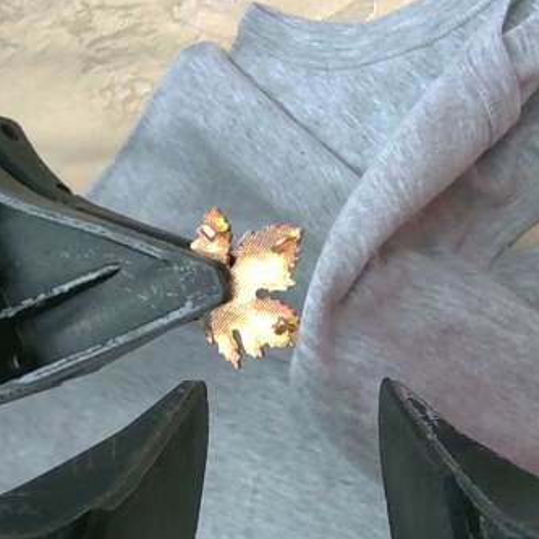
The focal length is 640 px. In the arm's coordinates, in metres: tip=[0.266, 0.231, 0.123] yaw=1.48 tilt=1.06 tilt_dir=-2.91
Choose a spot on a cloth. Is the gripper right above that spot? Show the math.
Cloth: pixel (418, 135)
Where the gripper would land: (444, 390)
Gap right in the image ~ 0.011 m (as if seen from straight overhead; perspective puts the point's pixel left of the landing spot)
Gap up in the image ~ 0.083 m
Image right, in the arm's axes = (cos(yaw), sin(yaw)) = (cos(1.48), sin(1.48)) = (0.091, 0.996)
Image up, in the arm's axes = (-sin(yaw), cos(yaw)) = (-0.996, 0.091)
Move = gap right * image right + gap up * image up = 0.011 * (0.091, 0.996) + 0.083 * (-0.996, 0.091) = (-0.082, 0.019) m
Target = tip + move = (0.266, 0.231) + (-0.082, 0.019) = (0.184, 0.250) m
Length of the move = sqrt((-0.082)**2 + 0.019**2) = 0.084 m
Lined up (within 0.02 m)? 0.084 >= 0.02, so no
